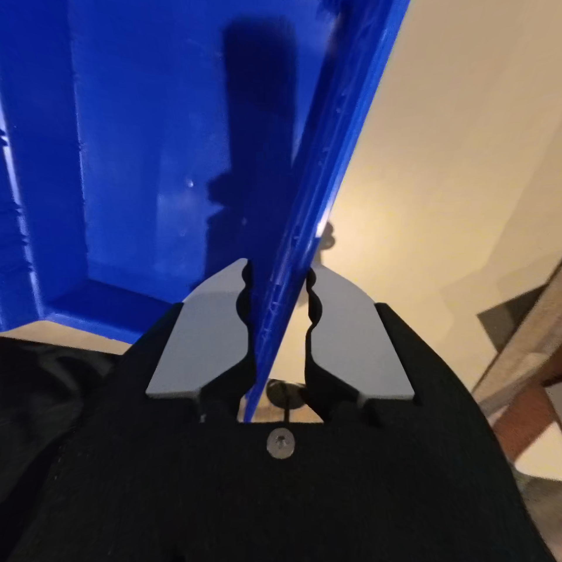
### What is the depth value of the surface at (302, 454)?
1.8 inches

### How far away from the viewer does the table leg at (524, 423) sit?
8.6 inches

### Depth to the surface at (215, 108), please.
6.9 inches

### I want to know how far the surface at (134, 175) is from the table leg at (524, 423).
16.4 inches

